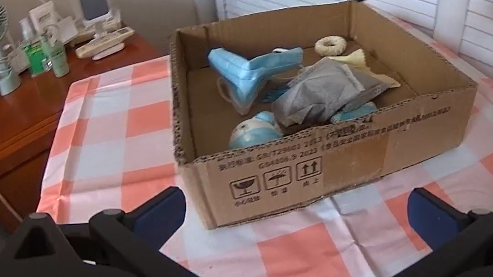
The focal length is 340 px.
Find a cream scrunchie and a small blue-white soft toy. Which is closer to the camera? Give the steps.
Cream scrunchie: at (335, 44), depth ≈ 46.1 cm
Small blue-white soft toy: at (258, 129), depth ≈ 25.9 cm
Compare the depths: 25.9 < 46.1
Answer: small blue-white soft toy
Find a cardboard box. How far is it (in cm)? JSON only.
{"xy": [421, 119], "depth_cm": 25.8}
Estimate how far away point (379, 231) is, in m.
0.24
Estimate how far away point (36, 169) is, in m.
0.47
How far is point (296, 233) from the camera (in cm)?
24.9
